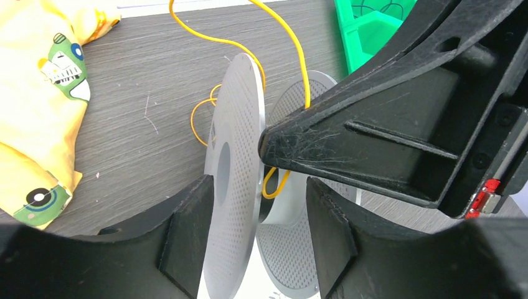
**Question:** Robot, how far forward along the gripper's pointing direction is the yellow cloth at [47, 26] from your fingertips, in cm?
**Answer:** 20.8cm.

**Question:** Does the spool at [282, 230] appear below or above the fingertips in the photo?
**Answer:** Below.

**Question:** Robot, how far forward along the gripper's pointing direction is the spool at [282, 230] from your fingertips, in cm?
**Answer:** 1.4cm.

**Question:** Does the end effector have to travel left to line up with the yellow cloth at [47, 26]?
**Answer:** Yep.

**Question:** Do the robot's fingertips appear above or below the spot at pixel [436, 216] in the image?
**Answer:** Above.

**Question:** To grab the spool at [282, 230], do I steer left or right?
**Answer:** Right.

